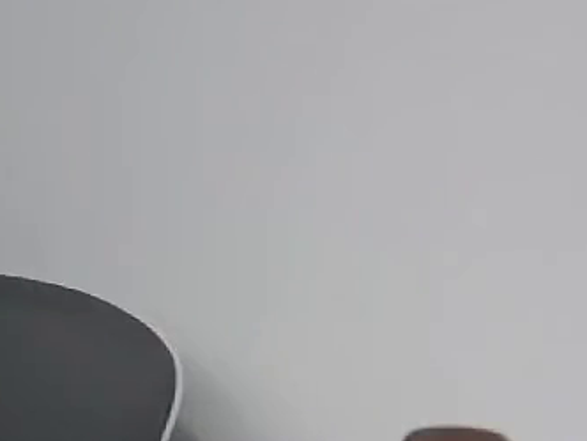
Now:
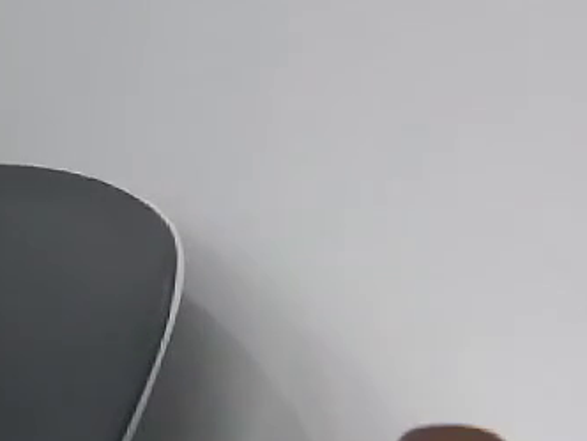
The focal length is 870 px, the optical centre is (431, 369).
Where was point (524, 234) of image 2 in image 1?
[514, 400]
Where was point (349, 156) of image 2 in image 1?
[353, 308]
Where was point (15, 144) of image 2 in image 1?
[31, 260]
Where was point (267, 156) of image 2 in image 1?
[275, 299]
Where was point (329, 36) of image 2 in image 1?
[347, 197]
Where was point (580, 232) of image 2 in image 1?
[569, 405]
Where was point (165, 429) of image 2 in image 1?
out of view
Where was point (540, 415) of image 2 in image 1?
out of view
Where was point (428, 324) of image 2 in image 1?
out of view
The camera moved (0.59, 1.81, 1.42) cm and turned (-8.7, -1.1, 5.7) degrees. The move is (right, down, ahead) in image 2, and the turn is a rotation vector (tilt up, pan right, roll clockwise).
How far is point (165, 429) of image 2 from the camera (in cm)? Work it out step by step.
In image 1: out of view, so can't triangulate
Estimated depth ≈ 100.6 cm
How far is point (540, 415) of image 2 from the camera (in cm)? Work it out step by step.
In image 1: out of view, so can't triangulate
Estimated depth ≈ 77.7 cm
